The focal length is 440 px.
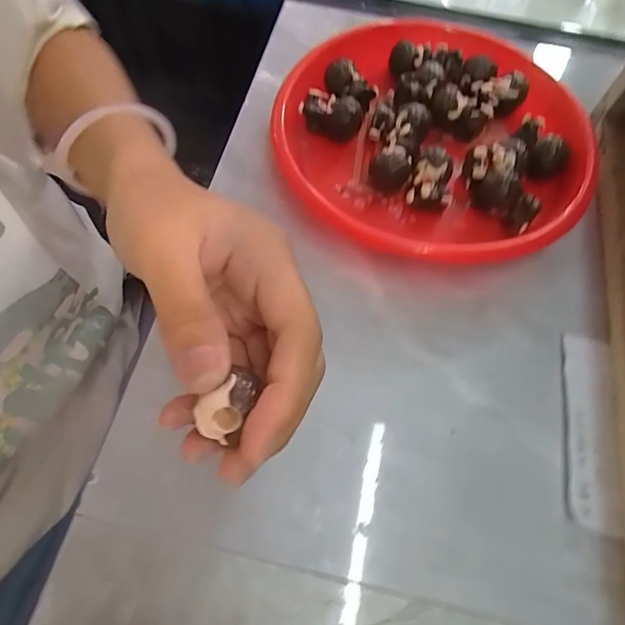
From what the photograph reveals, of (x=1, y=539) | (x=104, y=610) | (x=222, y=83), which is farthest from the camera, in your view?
(x=222, y=83)

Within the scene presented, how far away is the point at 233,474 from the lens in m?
0.141

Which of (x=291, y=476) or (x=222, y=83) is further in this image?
(x=222, y=83)

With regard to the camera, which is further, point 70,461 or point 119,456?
point 70,461

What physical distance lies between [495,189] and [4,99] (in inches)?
11.23

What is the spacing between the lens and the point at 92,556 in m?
0.193

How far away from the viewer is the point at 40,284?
0.778 ft

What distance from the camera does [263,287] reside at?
14.9 centimetres

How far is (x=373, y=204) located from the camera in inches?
10.85

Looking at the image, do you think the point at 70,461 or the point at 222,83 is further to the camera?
the point at 222,83

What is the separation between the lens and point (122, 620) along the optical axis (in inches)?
7.20

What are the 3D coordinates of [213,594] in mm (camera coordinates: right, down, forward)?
(-43, 122, 190)

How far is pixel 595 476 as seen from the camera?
21.1 cm

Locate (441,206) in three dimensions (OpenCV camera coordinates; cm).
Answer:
(7.7, -6.3, 26.1)

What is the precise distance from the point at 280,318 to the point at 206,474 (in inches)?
4.06

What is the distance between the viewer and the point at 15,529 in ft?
0.992

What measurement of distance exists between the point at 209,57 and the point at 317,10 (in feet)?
2.384

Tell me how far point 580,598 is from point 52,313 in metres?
0.308

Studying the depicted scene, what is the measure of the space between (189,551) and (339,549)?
0.219 feet

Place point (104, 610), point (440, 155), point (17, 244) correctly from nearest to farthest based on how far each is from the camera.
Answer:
1. point (104, 610)
2. point (17, 244)
3. point (440, 155)

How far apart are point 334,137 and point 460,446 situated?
0.673ft

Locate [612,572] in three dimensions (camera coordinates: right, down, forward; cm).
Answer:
(13.3, 11.6, 19.5)

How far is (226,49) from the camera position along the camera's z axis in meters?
0.952
